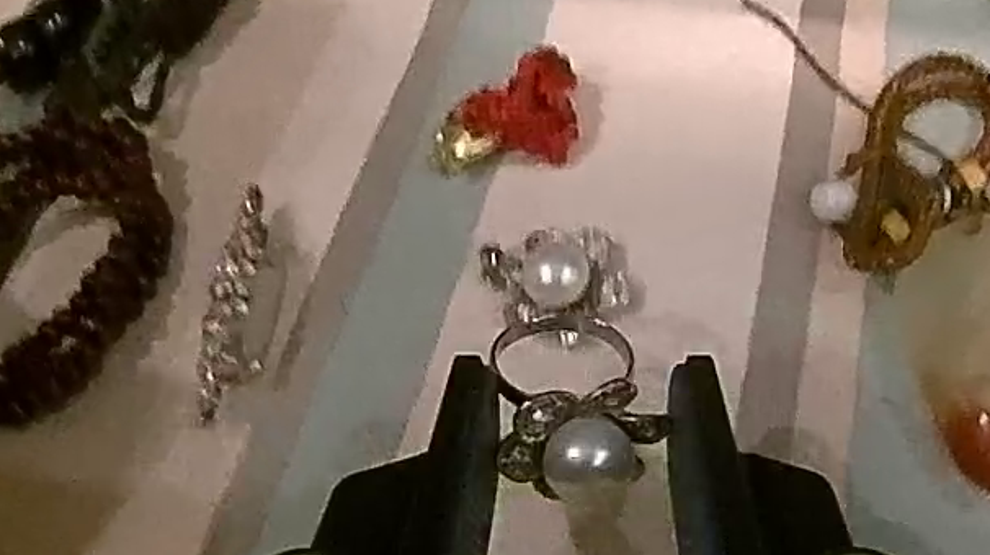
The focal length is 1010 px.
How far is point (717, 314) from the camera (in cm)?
15.5
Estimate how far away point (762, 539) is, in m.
0.09
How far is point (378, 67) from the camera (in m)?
0.20
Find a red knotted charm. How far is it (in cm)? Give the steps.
Location: (525, 115)
Edge pixels: (452, 112), (574, 105)
Apparent size = √((574 − 452)² + (112 − 105)²) = 122 px
Real size ≈ 2.2 cm
Distance from the camera = focal length × real size ÷ apparent size = 1010 × 2.2 ÷ 122 = 18.2 cm
